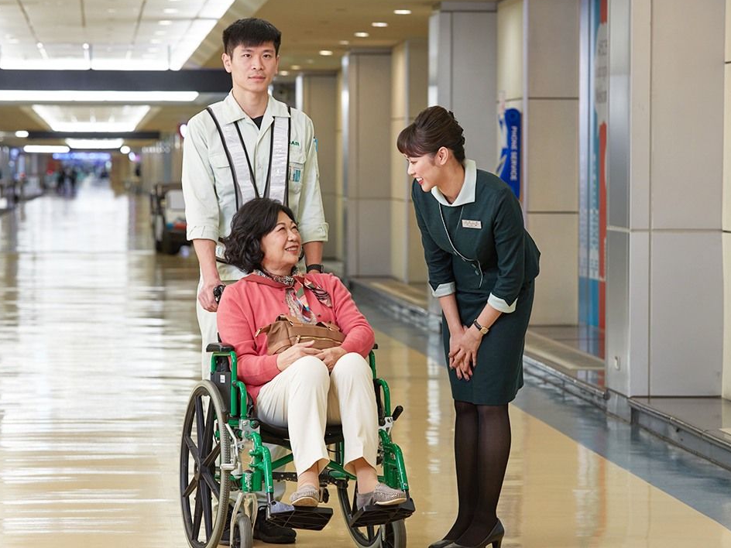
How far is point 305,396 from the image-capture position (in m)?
6.74

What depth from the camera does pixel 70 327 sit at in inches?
764

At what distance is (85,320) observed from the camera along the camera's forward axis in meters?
20.4

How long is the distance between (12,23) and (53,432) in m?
20.3

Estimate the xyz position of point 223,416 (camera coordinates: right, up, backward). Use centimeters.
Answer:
(-41, -41, -686)

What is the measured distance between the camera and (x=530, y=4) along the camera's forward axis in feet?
58.1

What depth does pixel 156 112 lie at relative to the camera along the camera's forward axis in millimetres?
60841

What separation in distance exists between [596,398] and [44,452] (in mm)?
3591

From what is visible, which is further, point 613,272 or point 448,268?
point 613,272

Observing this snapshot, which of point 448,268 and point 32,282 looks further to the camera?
point 32,282

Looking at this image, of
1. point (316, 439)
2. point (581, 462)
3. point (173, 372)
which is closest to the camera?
point (316, 439)

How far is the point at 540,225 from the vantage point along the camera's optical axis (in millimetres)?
18094

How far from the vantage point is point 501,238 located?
7.21 m

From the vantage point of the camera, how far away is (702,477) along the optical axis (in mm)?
9760

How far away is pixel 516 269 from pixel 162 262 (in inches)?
1060

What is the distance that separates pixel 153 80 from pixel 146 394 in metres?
23.1

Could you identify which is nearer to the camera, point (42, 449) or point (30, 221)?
point (42, 449)

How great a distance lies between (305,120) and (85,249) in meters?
31.4

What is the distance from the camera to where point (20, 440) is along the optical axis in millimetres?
11082

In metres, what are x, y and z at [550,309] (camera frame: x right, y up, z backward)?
(1.43, -0.28, -18.34)

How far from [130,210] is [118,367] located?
61.0 m

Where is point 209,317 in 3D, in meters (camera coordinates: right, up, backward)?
(-0.51, -0.14, -7.82)

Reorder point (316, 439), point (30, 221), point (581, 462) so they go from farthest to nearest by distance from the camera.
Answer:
point (30, 221), point (581, 462), point (316, 439)
